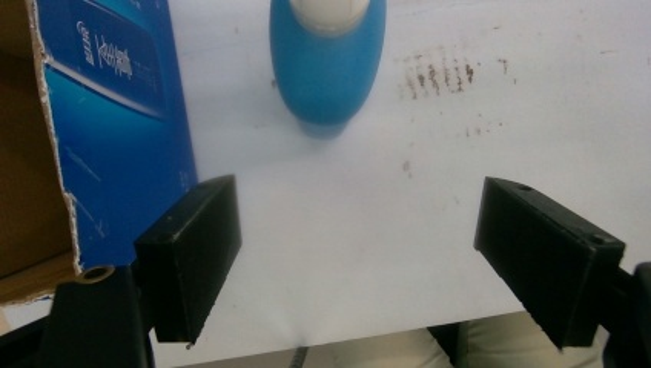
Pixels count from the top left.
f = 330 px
> What's the range from the camera to pixel (427, 190) (mm)? Format: JSON
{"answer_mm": 317}
> Which is further off, pixel (111, 94) or pixel (251, 155)? Format: JSON
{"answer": "pixel (251, 155)"}
> What's the camera's distance to pixel (260, 285) (mm)? Format: JSON
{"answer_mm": 324}
> What's the distance from my viewpoint to pixel (192, 112) (mm)? Format: JSON
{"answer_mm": 308}
> How far would I have to move to get from pixel (260, 285) to pixel (192, 112) in a straight line (mm)? Format: JSON
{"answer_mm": 176}
> How far does the camera sit from pixel (42, 256) (mm)? Format: JSON
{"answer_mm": 242}
> Checking: how far is pixel (381, 252) from my camera right now (mm)? Format: JSON
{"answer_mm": 322}
